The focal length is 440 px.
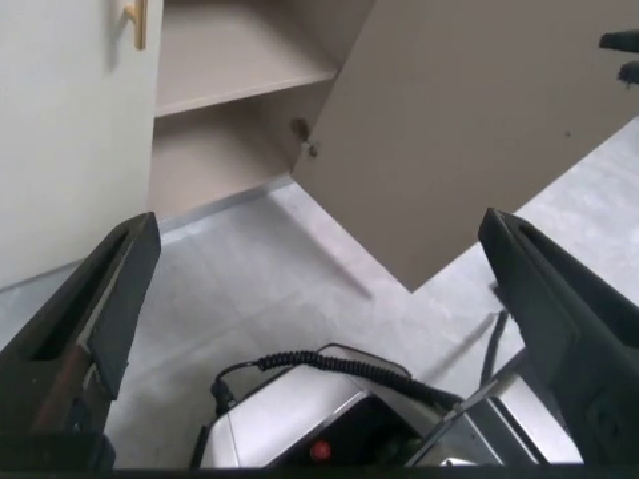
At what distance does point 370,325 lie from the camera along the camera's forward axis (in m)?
1.034

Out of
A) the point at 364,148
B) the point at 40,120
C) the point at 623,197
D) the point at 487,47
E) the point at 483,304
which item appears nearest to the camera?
the point at 40,120

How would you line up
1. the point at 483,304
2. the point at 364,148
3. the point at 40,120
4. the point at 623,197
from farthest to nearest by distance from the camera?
1. the point at 623,197
2. the point at 483,304
3. the point at 364,148
4. the point at 40,120

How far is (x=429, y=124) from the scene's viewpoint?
729 mm

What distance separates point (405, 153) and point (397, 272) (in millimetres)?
280

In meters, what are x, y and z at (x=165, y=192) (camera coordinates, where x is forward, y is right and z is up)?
(0.815, -0.296, 0.091)

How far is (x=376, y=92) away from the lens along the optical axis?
75.9cm

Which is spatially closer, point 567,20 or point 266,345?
point 567,20

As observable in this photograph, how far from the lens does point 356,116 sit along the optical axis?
807mm

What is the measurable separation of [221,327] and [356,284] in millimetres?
354

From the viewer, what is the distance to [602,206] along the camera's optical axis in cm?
174.1

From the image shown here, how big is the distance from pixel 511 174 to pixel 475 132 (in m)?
0.086

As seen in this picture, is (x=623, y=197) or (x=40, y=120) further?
(x=623, y=197)

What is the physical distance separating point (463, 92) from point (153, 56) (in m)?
0.448

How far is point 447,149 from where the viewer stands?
2.397 ft

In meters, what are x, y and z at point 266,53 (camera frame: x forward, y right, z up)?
(0.723, -0.089, 0.311)

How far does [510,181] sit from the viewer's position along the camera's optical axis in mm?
692

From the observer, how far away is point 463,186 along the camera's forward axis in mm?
746

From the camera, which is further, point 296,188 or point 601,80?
point 296,188

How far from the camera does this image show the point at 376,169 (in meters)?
0.839

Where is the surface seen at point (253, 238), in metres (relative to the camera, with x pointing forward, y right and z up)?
(0.984, -0.152, 0.002)

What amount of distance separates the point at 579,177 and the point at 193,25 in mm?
1619

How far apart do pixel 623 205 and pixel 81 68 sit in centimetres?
203.3
